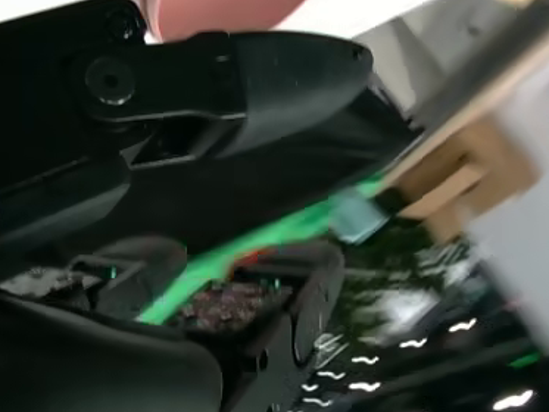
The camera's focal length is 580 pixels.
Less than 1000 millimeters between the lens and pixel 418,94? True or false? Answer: false
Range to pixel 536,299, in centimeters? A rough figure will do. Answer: 241 centimeters
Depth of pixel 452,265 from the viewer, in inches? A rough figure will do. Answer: 161 inches
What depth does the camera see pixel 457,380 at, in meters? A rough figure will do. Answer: 5.25 meters
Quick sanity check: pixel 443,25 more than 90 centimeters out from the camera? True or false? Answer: true
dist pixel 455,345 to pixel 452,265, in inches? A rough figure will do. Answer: 60 inches
